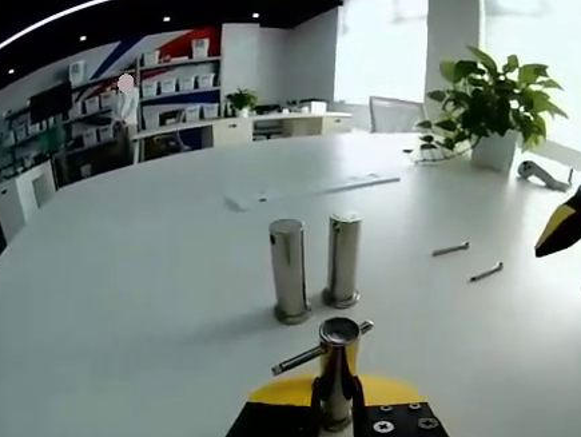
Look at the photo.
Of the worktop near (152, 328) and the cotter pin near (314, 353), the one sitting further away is the worktop.
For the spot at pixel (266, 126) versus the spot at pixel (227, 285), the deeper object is the spot at pixel (266, 126).
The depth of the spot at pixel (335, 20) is 376.3 centimetres.
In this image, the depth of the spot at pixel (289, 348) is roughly 15.6 centimetres.
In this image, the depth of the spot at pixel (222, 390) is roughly 12.8 centimetres.
